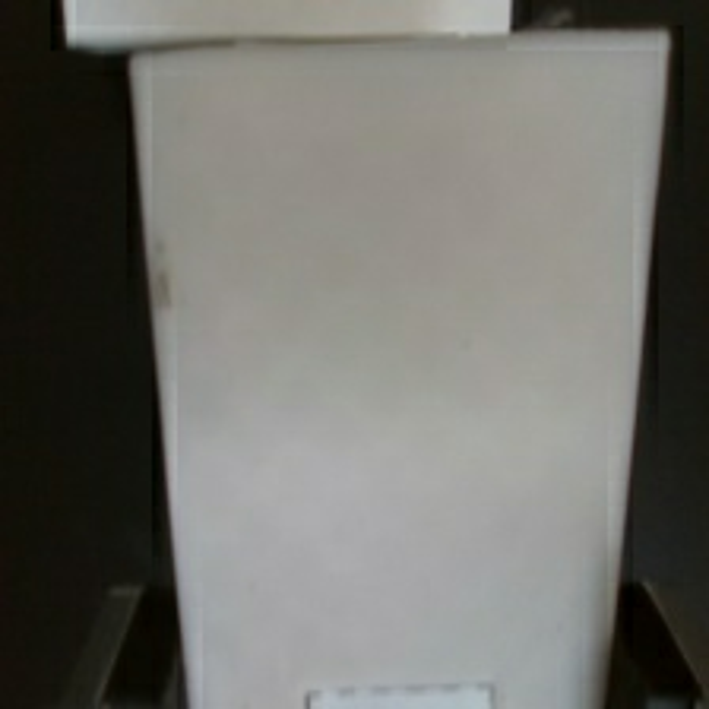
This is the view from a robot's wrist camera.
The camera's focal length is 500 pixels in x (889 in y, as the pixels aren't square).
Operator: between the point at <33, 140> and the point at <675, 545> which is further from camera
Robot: The point at <675, 545>
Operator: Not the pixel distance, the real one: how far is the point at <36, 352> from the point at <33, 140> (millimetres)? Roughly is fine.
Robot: ~55 mm
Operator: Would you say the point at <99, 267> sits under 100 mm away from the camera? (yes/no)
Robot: No
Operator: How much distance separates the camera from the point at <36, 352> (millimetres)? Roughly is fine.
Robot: ~236 mm
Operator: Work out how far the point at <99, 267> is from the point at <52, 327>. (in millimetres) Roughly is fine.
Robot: ~29 mm
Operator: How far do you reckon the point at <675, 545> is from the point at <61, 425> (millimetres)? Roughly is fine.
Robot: ~314 mm
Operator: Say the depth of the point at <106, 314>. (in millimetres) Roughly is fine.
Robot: ~235 mm
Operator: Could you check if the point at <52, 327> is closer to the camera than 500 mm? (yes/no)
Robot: Yes
